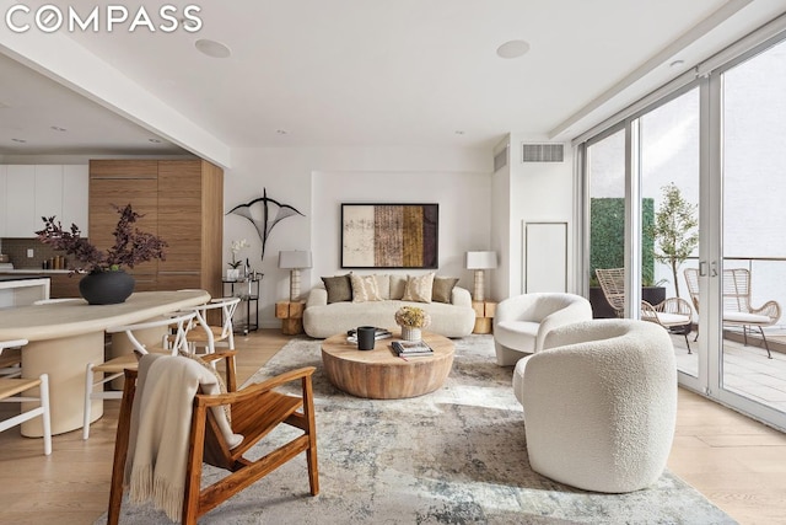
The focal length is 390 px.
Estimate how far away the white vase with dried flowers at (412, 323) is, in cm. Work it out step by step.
Opposite edges: (411, 305), (411, 341)
Actual size ≈ 31.2 cm
Apparent size = 341 − 305 = 36 px
Distance = focal length × actual size / apparent size = 390 × 31.2 / 36 = 338.0 cm
